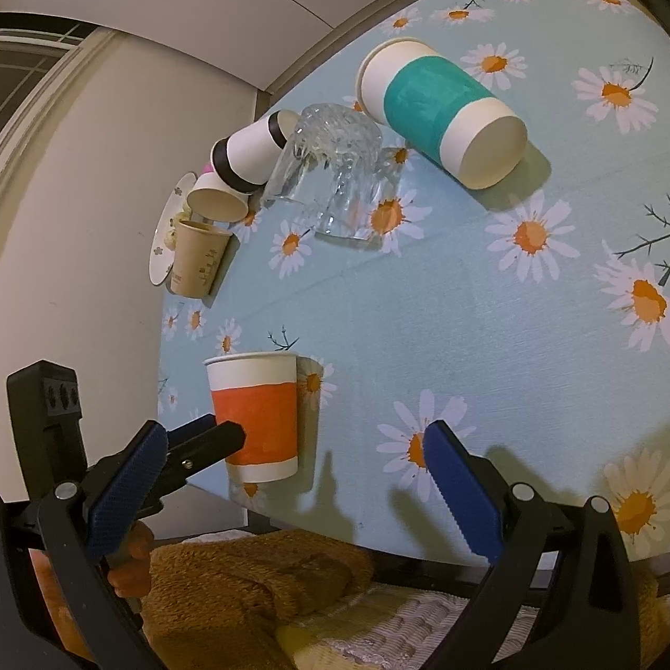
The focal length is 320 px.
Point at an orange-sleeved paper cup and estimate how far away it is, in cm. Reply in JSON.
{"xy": [253, 387], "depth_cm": 21.2}
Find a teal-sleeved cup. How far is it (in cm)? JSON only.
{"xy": [410, 89], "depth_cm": 12.6}
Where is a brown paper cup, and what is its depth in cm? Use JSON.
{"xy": [201, 243], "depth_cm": 34.8}
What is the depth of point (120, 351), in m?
0.732
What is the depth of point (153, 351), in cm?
79.3
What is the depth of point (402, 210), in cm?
19.9
